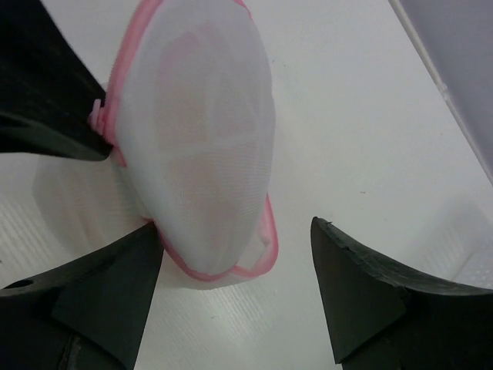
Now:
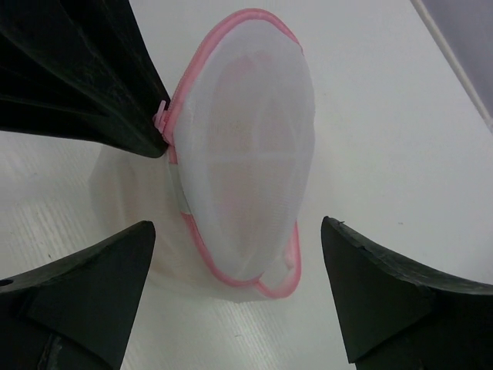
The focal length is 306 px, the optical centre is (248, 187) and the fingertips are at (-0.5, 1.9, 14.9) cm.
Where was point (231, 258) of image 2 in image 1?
[204, 256]
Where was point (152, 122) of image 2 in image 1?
[87, 126]
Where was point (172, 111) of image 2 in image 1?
[109, 108]
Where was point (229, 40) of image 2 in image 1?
[163, 14]
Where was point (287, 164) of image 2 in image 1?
[249, 147]
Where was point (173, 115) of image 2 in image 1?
[111, 112]
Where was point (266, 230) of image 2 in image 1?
[235, 221]
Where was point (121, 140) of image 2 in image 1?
[55, 148]
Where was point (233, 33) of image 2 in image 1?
[166, 4]
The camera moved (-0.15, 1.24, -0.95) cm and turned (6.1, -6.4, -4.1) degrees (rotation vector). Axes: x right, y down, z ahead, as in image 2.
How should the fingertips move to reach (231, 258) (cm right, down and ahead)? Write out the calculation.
Same point in image 1: (204, 256)
Lens distortion: small
Without the rotation = (204, 256) rotated by (-6.1, 6.4, 4.1) degrees = (232, 288)
Disparity in y = 288 - 258 = 30 px
Pixels from centre = 288 - 187 = 101 px
Depth = (focal length * move down - pixels from centre * move ahead) / disparity = (306 * 1.24 - 101 * (-0.95)) / 30 = (379.44 - (-95.95)) / 30 = 475.39 / 30 = 15.8 cm
Right of the camera = (x - centre x) * depth / focal length = (231 - 248) * 15.8 / 306 = -0.9 cm
Down from the camera = (y - centre y) * depth / focal length = (258 - 187) * 15.8 / 306 = 3.7 cm
Offset = (right, down, depth) - fingertips = (-0.9, 3.7, 15.8) - (-0.5, 1.9, 14.9) = (-0.4, 1.8, 0.9) cm
Between the fingers? no
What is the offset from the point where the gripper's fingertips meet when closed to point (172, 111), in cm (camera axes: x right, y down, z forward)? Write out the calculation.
Same point in image 1: (109, 108)
Lens distortion: small
Without the rotation = (109, 108) rotated by (-6.1, 6.4, 4.1) degrees = (155, 137)
Disparity in y = 137 - 111 = 26 px
Pixels from centre = 137 - 187 = -50 px
Depth = (focal length * move down - pixels from centre * move ahead) / disparity = (306 * 1.24 - (-50) * (-0.95)) / 26 = (379.44 - 47.5) / 26 = 331.94 / 26 = 12.8 cm
Right of the camera = (x - centre x) * depth / focal length = (172 - 248) * 12.8 / 306 = -3.2 cm
Down from the camera = (y - centre y) * depth / focal length = (111 - 187) * 12.8 / 306 = -3.2 cm
Offset = (right, down, depth) - fingertips = (-3.2, -3.2, 12.8) - (-0.5, 1.9, 14.9) = (-2.7, -5.1, -2.1) cm
Between the fingers? no
